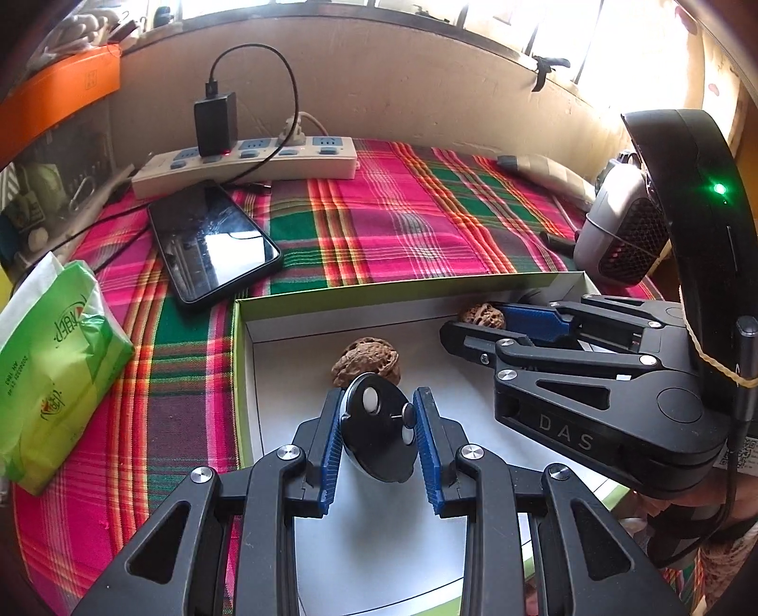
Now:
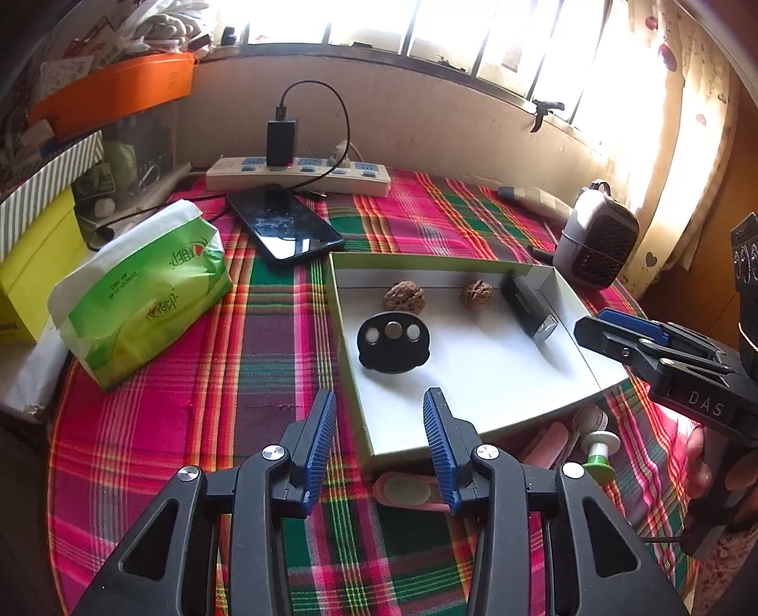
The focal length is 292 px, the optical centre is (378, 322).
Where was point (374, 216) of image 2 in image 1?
[331, 209]
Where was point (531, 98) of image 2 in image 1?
[530, 53]
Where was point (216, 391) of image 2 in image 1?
[128, 509]
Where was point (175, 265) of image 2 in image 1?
[60, 341]
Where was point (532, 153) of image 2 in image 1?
[534, 115]
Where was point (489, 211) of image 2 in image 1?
[488, 187]
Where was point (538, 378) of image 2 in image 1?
hidden
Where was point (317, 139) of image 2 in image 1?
[269, 113]
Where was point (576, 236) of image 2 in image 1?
[607, 224]
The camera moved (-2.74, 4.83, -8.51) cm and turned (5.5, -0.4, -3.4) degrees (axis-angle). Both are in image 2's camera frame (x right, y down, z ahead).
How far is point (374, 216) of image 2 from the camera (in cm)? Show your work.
In image 1: (331, 209)
Lens distortion: small
Without the rotation = (331, 209) rotated by (-5.5, 0.4, 3.4) degrees = (340, 238)
Disparity in x = 340 - 374 = -34 px
Pixels from centre = 340 - 378 = -38 px
Depth = (focal length * move right - pixels from centre * move ahead) / disparity = (292 * (-2.74) - (-38) * (-8.51)) / (-34) = (-800.08 - 323.38) / (-34) = -1123.46 / (-34) = 33.0 cm
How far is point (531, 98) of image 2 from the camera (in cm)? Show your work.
In image 1: (530, 53)
Lens distortion: too large to triangulate
Depth ~ 41.3 cm
